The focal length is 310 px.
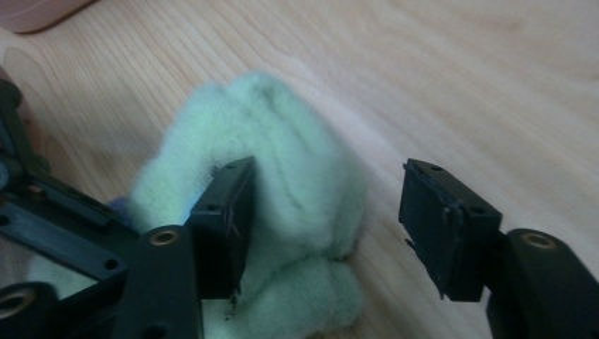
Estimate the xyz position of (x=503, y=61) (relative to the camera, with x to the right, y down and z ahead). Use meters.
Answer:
(0.098, -0.052, 0.147)

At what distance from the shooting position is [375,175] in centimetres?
13.2

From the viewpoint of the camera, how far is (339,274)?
0.093 metres

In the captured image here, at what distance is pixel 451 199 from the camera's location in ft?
0.240

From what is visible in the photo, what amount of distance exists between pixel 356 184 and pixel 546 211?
7.3 centimetres

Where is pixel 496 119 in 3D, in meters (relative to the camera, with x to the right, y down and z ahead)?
(0.088, -0.022, 0.135)

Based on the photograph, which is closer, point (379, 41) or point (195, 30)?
point (379, 41)

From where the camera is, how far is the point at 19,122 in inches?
3.64

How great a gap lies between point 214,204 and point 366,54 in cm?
12.4

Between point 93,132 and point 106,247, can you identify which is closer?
point 106,247

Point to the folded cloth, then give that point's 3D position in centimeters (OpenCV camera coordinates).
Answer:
(283, 156), at (-0.5, -0.4, 9.2)

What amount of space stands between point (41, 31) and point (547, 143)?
0.965ft

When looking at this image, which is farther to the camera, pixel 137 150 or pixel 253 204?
pixel 137 150

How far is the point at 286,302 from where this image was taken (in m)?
0.087

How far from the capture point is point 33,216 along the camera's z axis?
83mm

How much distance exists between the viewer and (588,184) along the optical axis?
11.9 cm

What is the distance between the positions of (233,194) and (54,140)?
0.485 ft

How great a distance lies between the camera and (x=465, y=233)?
6.7 cm
